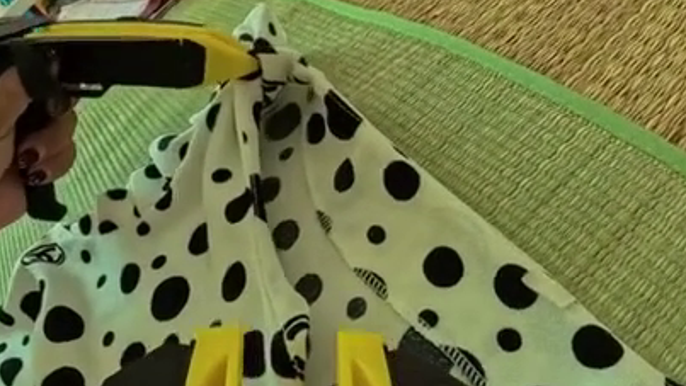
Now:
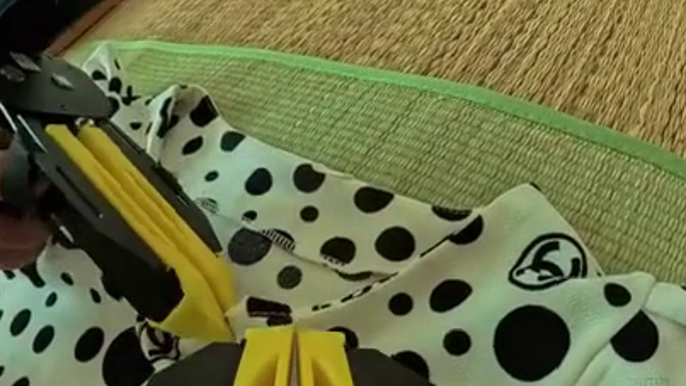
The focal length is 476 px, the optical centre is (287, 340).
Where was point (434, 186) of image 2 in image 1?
[671, 339]
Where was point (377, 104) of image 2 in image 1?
[612, 176]
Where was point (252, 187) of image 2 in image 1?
[439, 268]
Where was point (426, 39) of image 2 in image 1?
[676, 81]
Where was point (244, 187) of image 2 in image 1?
[428, 264]
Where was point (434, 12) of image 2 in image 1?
[684, 39]
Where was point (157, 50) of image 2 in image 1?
[315, 5]
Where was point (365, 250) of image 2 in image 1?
out of view
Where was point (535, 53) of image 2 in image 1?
out of view
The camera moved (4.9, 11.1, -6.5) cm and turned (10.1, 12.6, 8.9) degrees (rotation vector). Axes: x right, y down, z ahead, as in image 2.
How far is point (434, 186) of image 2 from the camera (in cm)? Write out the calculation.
In image 1: (671, 339)
Lens distortion: too large to triangulate
Depth ≈ 29.3 cm
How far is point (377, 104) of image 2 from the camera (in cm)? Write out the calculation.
In image 1: (612, 176)
Lens distortion: too large to triangulate
Depth ≈ 34.5 cm
